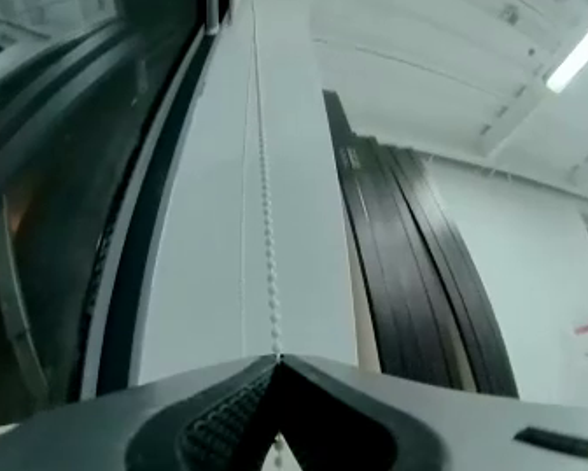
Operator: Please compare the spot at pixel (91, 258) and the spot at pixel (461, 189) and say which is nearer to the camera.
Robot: the spot at pixel (91, 258)
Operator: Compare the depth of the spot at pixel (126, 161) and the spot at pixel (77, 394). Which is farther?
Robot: the spot at pixel (126, 161)
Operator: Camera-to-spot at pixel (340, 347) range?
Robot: 30.3 centimeters
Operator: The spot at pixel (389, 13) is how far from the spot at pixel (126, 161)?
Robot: 172.3 centimeters
